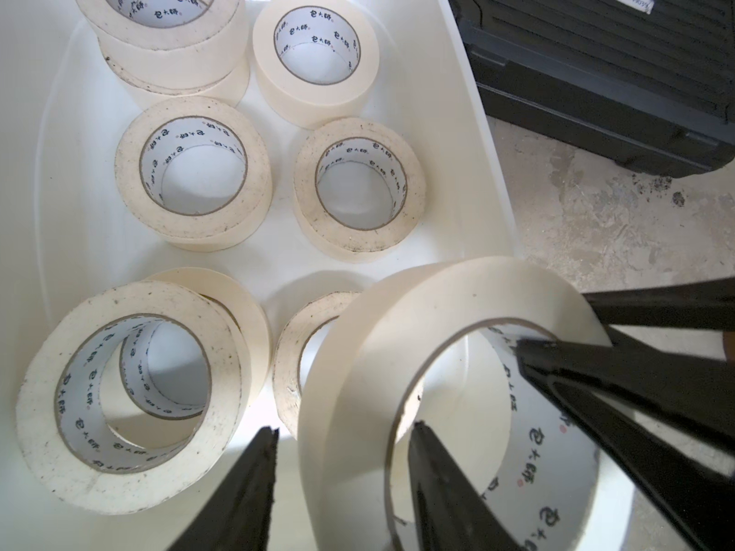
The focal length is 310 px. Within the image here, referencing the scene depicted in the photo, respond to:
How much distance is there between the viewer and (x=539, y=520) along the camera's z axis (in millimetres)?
117

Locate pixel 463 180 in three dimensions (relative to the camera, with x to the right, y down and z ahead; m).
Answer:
(0.078, -0.073, 0.258)

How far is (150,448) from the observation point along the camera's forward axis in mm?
194

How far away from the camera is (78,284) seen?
0.212 m

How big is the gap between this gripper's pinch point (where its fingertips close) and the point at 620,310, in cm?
9.7

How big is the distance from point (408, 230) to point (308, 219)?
0.274 feet

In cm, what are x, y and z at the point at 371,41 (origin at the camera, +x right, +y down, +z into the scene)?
(0.3, -20.9, 29.2)

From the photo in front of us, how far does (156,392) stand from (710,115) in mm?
552

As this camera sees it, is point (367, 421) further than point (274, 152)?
No

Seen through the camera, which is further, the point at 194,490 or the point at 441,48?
the point at 441,48

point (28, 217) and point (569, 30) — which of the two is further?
point (569, 30)

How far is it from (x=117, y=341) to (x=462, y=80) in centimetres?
30.3

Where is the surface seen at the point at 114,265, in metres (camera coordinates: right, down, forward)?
(-0.205, -0.007, 0.237)

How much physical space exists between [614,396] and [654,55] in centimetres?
39.1

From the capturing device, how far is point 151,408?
20.3 cm

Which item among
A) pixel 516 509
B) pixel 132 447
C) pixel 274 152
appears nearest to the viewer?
pixel 516 509

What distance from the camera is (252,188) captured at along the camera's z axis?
24.0 cm

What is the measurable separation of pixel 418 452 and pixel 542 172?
0.362 m

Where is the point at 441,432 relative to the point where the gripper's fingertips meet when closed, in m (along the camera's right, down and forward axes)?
(0.064, 0.068, 0.156)

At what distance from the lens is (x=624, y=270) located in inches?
14.22

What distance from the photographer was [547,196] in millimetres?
355

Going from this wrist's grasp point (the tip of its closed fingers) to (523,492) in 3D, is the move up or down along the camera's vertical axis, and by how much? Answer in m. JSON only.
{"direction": "down", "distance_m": 0.031}

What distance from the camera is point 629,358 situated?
86 mm

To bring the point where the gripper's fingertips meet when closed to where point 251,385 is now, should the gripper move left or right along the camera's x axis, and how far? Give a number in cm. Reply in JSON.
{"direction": "left", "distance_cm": 7.6}

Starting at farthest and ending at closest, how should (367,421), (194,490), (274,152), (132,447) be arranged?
(274,152) > (194,490) > (132,447) > (367,421)

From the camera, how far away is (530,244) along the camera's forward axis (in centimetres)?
33.9

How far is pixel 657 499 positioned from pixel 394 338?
0.082m
